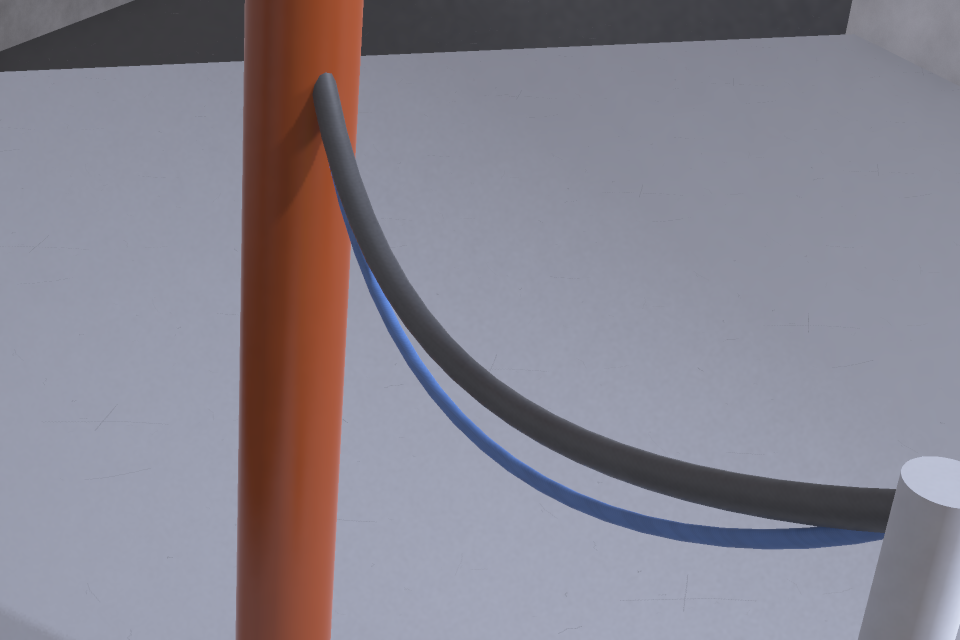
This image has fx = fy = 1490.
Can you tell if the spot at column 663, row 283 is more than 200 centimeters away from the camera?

No

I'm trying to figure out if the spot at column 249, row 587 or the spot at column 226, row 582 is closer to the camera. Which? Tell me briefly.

The spot at column 249, row 587.

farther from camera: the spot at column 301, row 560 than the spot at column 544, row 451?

No

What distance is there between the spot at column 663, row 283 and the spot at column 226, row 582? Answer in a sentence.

My estimate is 35.4 centimeters.

